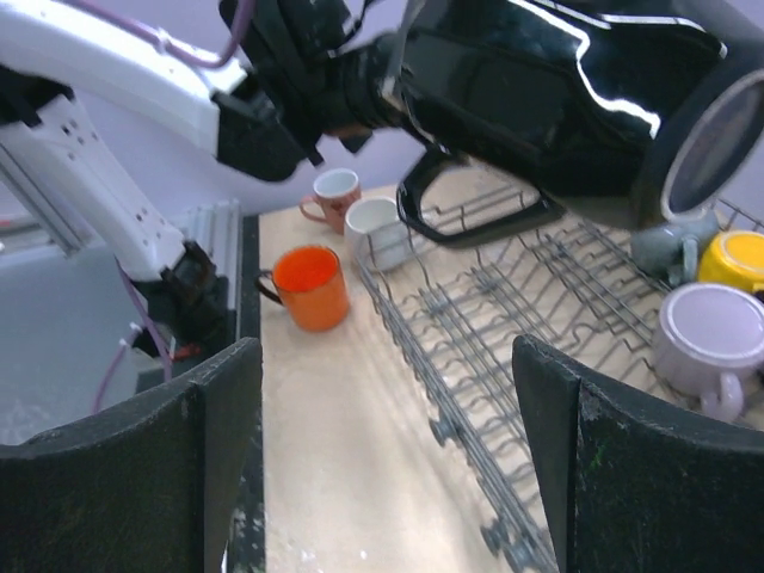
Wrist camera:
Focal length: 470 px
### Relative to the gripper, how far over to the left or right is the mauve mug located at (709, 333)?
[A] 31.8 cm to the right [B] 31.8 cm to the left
[A] 31.8 cm to the right

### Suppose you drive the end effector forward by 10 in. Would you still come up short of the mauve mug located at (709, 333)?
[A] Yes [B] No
[B] No

